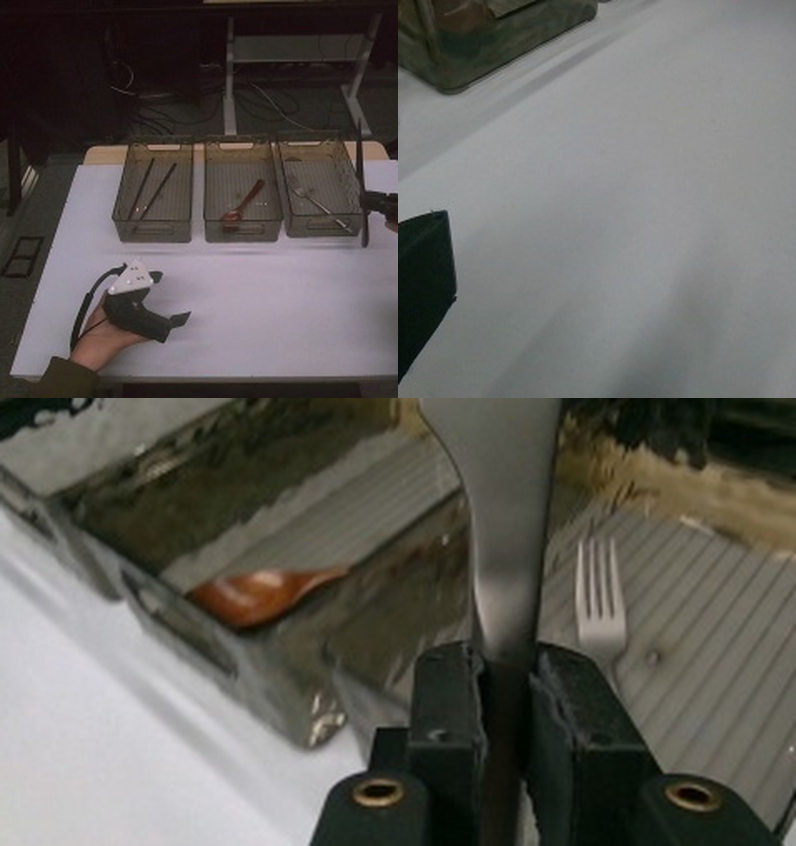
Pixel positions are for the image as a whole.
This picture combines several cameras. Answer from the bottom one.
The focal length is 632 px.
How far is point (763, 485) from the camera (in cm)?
33.6
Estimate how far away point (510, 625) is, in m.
0.09
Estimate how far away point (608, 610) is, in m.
0.32
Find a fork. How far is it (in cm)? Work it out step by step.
Location: (600, 607)
Endpoints: (577, 617), (623, 617)
Size in pixels = 623 - 577 = 46 px
Physical size: about 2.2 cm
Distance from the camera = focal length * physical size / size in pixels = 632 * 2.2 / 46 = 30.2 cm
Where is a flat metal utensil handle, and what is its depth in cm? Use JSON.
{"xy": [497, 473], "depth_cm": 8.7}
